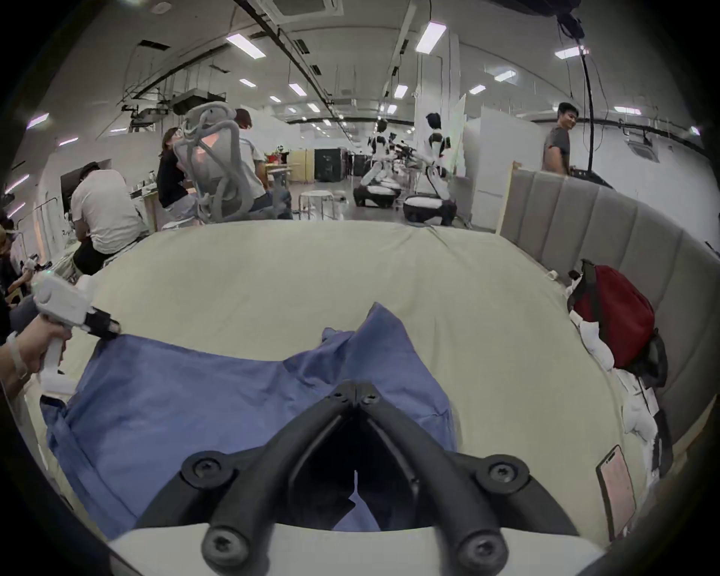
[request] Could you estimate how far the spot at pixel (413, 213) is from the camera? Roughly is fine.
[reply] The spot at pixel (413, 213) sits about 264 cm away.
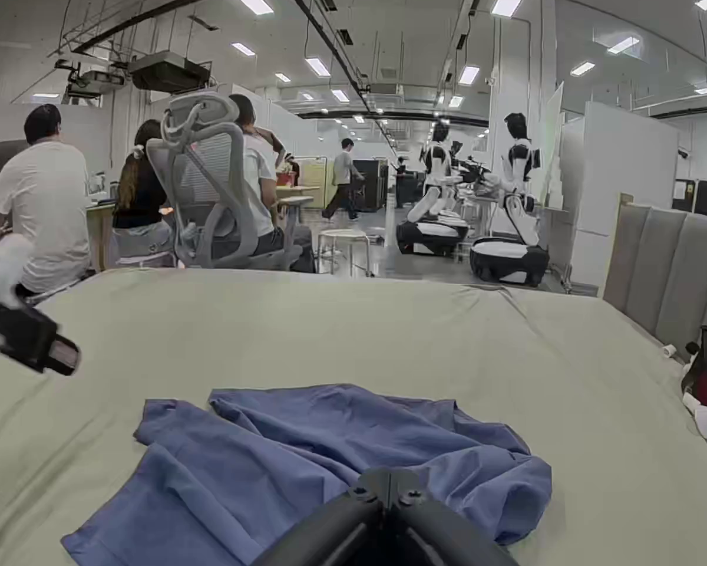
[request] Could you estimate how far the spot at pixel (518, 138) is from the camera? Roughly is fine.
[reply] The spot at pixel (518, 138) sits about 256 cm away.
